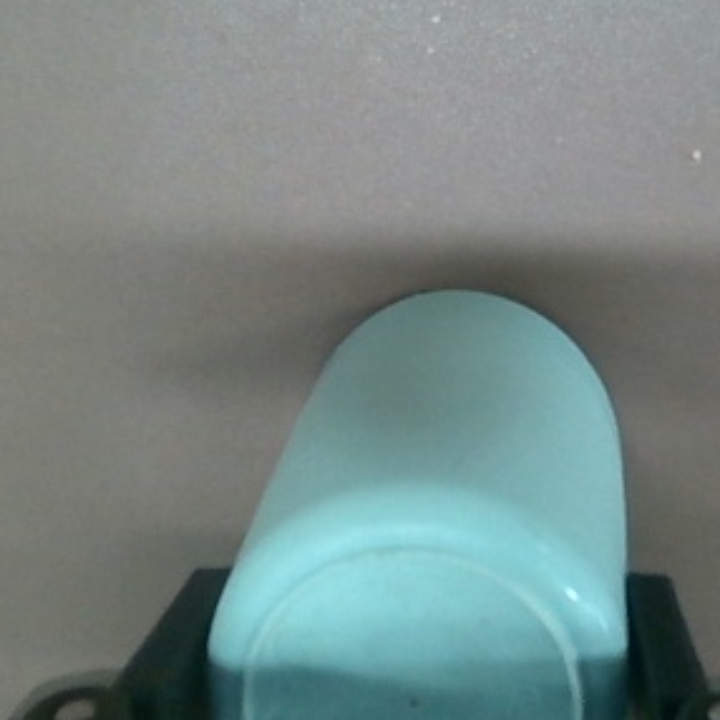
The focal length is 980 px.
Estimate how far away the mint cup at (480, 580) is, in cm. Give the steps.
Physical size ≈ 5.3 cm
Edges: (230, 580), (623, 580)
Size in the image = 623 - 230 = 393 px
Distance = focal length * physical size / size in the image = 980 * 5.3 / 393 = 13.2 cm
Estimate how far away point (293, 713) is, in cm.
12.6
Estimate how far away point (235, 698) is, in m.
0.127
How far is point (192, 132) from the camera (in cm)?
19.8
